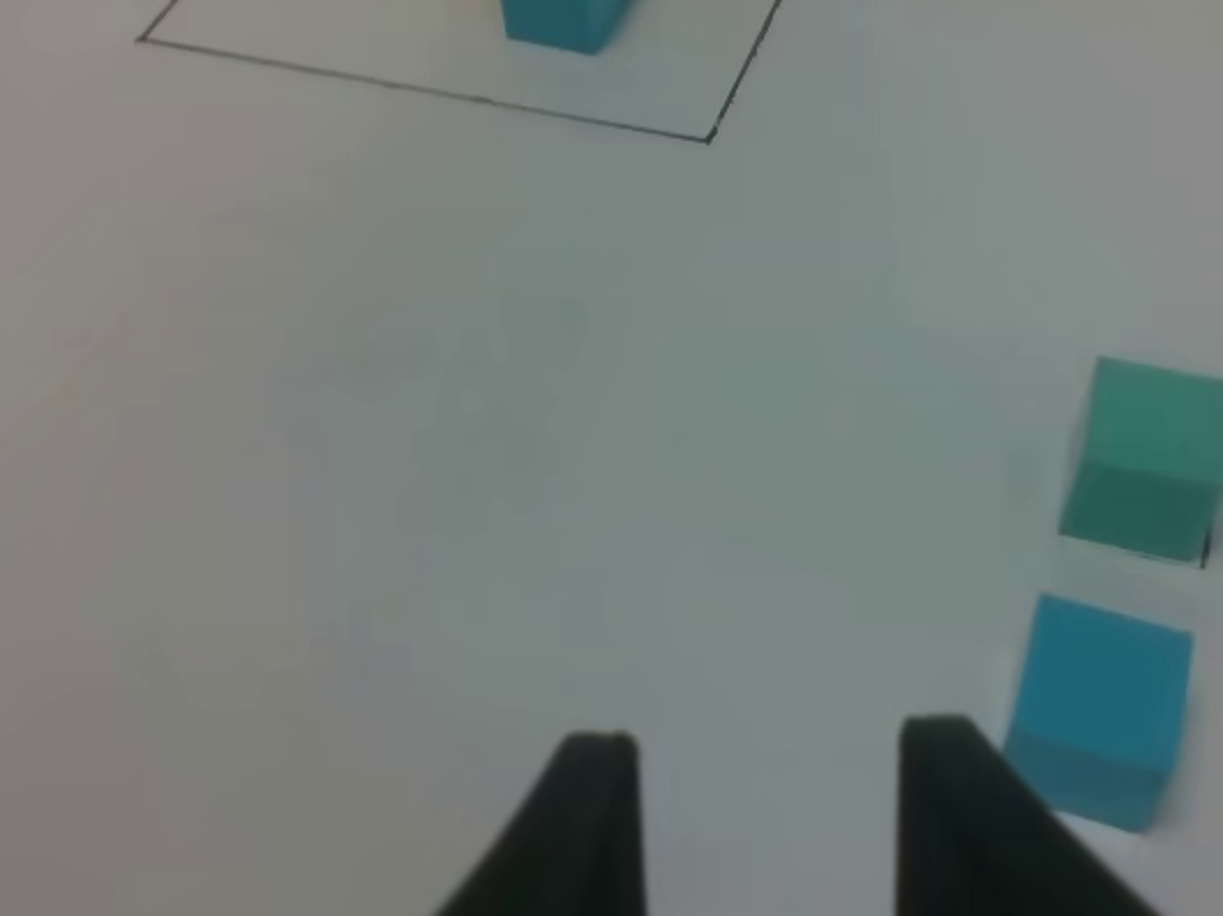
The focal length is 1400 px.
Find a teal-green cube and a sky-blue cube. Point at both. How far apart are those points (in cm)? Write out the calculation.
Teal-green cube: pixel (1154, 448), depth ~ 38.6 cm
Sky-blue cube: pixel (1104, 693), depth ~ 34.0 cm
Gap in the image plane ~ 6.4 cm
Depth gap = 38.6 - 34.0 = 4.6 cm
Straight-line distance = sqrt(gap in the image plane**2 + depth gap**2) = sqrt(6.4**2 + 4.6**2) = 7.9 cm
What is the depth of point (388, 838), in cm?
35.2
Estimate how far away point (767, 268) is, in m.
0.48
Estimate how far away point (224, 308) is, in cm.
46.6
